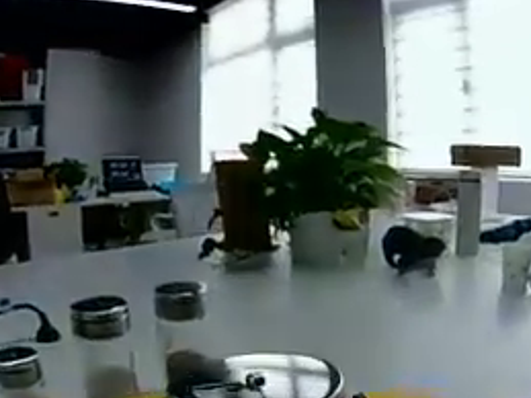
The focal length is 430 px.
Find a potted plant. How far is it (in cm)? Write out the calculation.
Pixel: (329, 171)
Endpoints: (310, 126), (363, 260)
Size in the image = sqrt((363 - 310)**2 + (260 - 126)**2) = 144 px
Actual size ~ 33.2 cm
Distance = focal length * actual size / size in the image = 430 * 33.2 / 144 = 99.1 cm
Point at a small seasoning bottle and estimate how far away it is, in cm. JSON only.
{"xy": [183, 333], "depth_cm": 39.4}
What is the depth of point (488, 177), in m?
1.630
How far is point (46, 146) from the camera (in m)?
4.489
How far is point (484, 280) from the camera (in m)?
0.811
